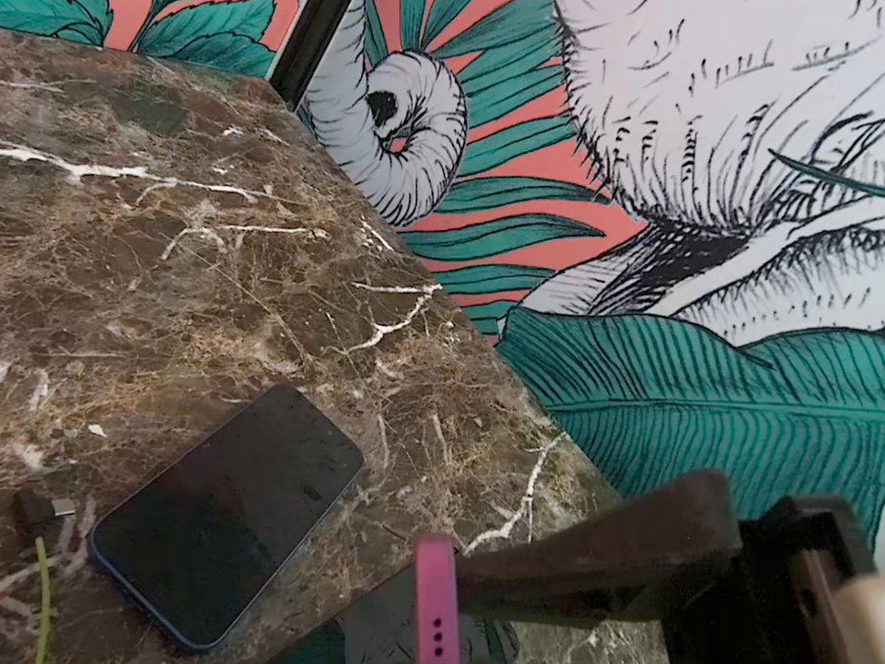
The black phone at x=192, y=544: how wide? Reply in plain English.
To fit around the black phone at x=192, y=544, the fingers should spread 2.8 inches.
